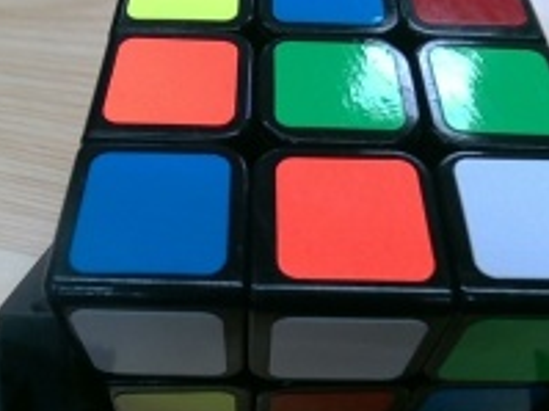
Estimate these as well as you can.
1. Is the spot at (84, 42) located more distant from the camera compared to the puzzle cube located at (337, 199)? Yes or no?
Yes
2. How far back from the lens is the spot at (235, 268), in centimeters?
5.7 cm.
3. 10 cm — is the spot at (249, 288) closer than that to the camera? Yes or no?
Yes
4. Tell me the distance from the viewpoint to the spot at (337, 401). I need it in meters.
Roughly 0.073 m.
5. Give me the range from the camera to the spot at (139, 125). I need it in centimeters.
6.7 cm.
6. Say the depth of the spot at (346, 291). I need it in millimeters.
It's roughly 56 mm from the lens.
